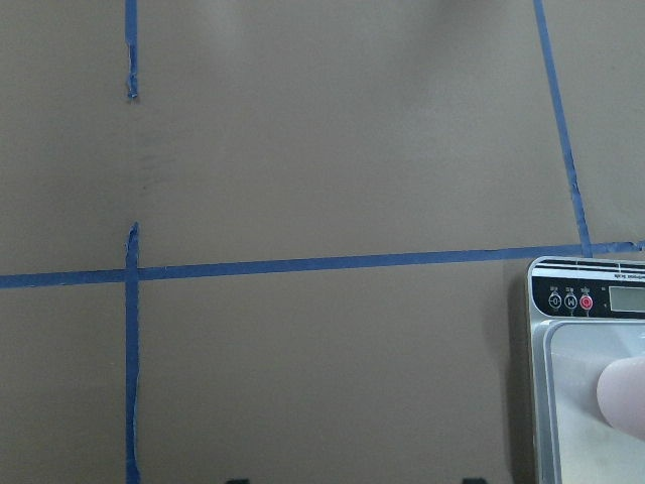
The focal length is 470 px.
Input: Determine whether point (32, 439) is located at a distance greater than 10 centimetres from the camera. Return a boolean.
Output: True
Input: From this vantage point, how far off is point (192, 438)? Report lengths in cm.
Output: 35.3
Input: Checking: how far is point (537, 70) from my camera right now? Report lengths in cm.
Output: 46.7
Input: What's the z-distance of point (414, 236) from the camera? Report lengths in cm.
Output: 41.2
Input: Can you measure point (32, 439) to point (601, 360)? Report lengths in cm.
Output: 43.9
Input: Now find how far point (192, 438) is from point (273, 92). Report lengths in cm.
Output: 29.4
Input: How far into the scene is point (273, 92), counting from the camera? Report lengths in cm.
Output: 41.8
